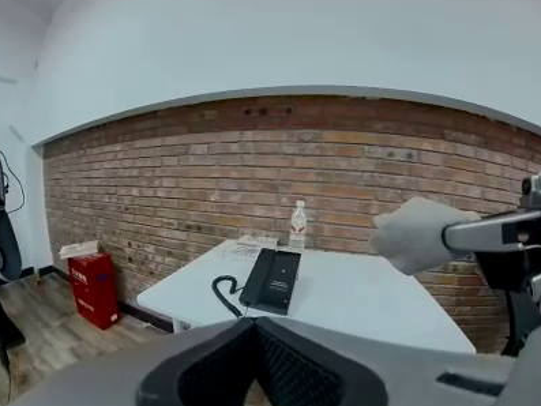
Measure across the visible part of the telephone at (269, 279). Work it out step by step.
Actual size ≈ 11.6 cm
Opposite edges: (249, 274), (293, 285)
Size in pixels = √((293 - 249)² + (285 - 274)²) = 45 px
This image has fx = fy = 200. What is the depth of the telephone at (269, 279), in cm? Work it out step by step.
Distance from the camera = focal length · actual size / size in pixels = 200 · 11.6 / 45 = 51.6 cm
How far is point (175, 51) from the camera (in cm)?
82.9
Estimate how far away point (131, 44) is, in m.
0.90
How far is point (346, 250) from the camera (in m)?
0.87
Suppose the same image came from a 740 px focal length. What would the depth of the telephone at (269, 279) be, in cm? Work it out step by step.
Distance from the camera = focal length · actual size / size in pixels = 740 · 11.6 / 45 = 190.8 cm
